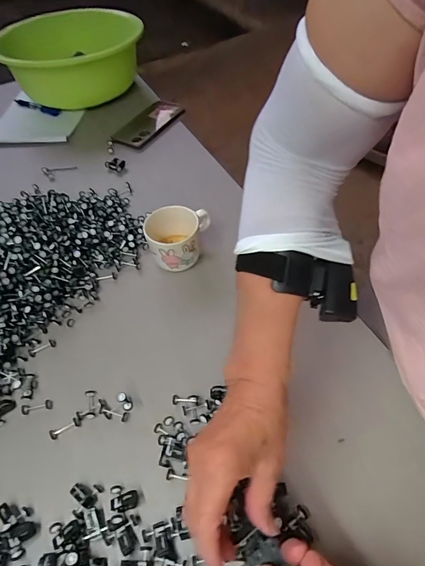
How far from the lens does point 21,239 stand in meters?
0.48

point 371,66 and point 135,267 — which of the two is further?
point 135,267

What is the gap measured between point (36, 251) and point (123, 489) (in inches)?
12.05

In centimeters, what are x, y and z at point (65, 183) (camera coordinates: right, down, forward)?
(-26.1, -17.6, 67.4)

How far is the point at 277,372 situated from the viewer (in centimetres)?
30.4

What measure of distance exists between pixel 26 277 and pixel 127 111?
457mm

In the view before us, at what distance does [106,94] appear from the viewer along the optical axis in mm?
882

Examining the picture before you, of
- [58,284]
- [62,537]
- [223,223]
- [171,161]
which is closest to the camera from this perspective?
[62,537]

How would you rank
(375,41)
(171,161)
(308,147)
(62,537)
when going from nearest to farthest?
1. (375,41)
2. (308,147)
3. (62,537)
4. (171,161)

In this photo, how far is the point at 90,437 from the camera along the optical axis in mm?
407

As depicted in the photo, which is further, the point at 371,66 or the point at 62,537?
the point at 62,537

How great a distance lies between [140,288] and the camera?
53.4 centimetres

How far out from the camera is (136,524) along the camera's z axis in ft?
1.16

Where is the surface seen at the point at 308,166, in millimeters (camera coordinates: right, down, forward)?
(75, -92, 300)

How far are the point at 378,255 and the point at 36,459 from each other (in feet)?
1.27

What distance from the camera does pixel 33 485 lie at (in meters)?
0.38

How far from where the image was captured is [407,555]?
350mm

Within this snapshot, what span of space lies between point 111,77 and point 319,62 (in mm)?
721

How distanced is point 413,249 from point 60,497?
38.1cm

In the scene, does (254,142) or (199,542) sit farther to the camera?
(254,142)

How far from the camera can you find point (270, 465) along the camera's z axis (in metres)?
0.28

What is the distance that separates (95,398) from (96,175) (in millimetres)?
413

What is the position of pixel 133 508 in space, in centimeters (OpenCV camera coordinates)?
(-7.5, 21.6, 36.3)
